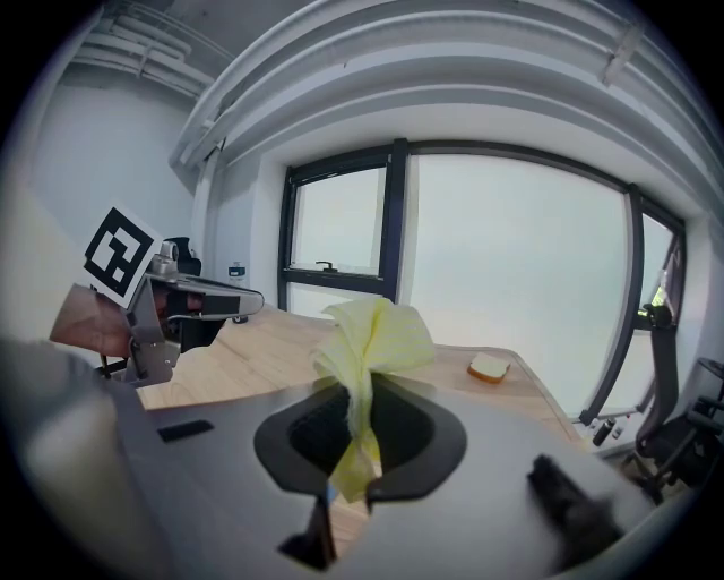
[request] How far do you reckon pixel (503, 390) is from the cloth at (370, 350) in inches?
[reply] As the crow flies, pixel (503, 390) to the cloth at (370, 350) is 18.0 inches.
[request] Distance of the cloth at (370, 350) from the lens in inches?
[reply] Seen from the camera, the cloth at (370, 350) lies at a depth of 4.1 inches.
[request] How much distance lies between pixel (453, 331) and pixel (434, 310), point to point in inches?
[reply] The Euclidean distance from pixel (453, 331) to pixel (434, 310) measures 6.4 inches.
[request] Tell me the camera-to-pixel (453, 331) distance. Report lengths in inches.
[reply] In camera coordinates, pixel (453, 331) has a depth of 36.4 inches.
